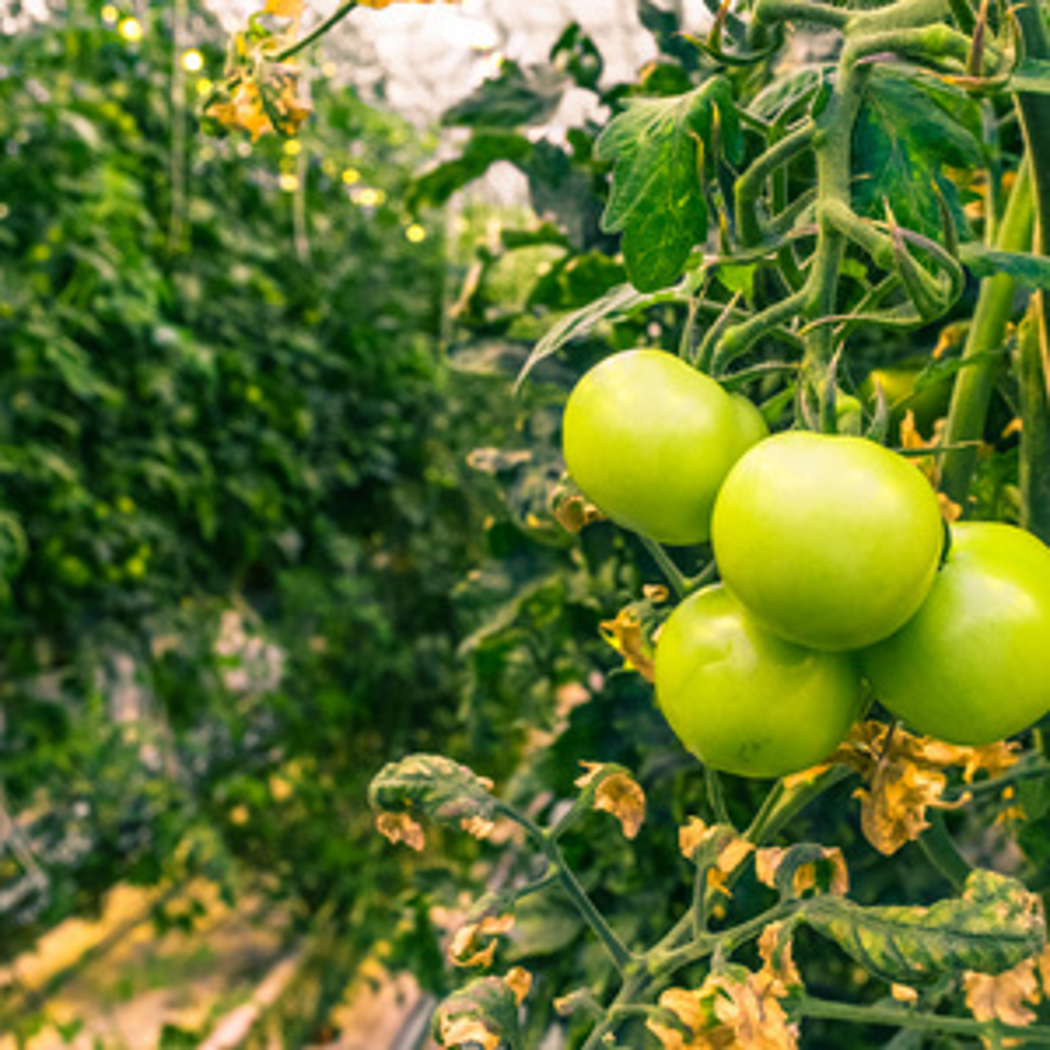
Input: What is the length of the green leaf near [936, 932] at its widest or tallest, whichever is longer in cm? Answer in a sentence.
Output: My estimate is 7.9 cm.
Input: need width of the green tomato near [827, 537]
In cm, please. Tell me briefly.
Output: Approximately 6.4 cm.
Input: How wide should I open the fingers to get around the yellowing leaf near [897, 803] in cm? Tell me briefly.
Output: 3.2 cm wide.
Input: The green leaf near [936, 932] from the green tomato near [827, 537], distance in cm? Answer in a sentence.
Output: It's about 14.7 cm.
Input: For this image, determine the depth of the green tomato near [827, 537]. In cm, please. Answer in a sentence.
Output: It's roughly 34.0 cm from the lens.
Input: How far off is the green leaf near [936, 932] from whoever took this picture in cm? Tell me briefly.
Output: 39.7 cm or so.
